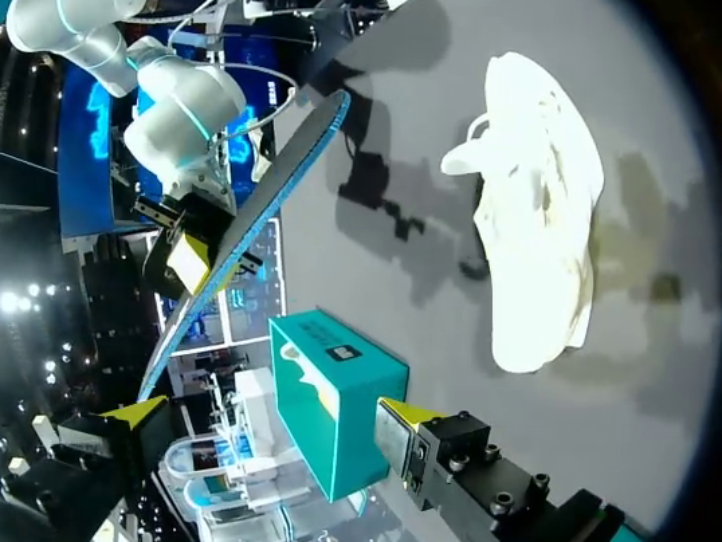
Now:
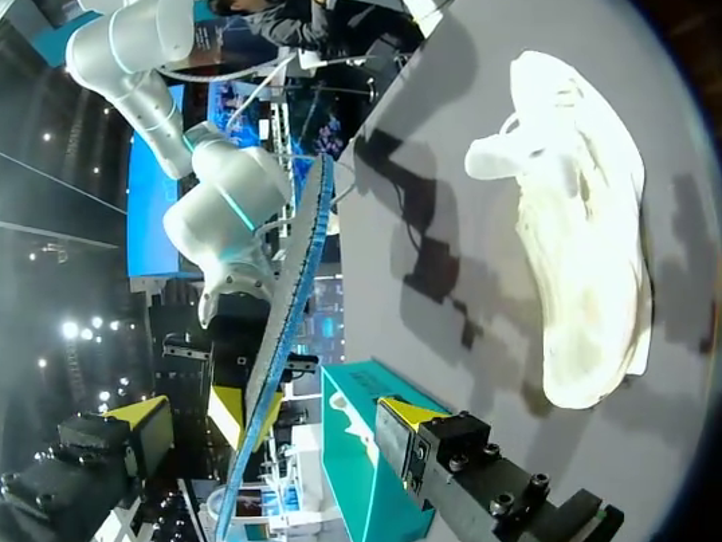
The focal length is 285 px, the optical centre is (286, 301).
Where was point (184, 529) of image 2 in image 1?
[148, 490]
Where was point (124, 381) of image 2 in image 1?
[66, 347]
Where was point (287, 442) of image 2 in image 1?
[232, 389]
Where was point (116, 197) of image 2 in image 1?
[45, 157]
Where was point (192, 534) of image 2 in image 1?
[156, 494]
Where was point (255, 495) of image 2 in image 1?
[209, 446]
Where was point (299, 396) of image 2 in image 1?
[239, 341]
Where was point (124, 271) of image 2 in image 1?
[56, 232]
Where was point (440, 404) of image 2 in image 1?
[387, 351]
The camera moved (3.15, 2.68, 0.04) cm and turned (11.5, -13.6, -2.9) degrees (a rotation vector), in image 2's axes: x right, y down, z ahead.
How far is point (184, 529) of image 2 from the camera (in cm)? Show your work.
Match in image 1: (148, 490)
Lens distortion: too large to triangulate
Depth ≈ 519.2 cm
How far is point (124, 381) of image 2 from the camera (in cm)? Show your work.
Match in image 1: (66, 347)
Lens distortion: too large to triangulate
Depth ≈ 518.5 cm
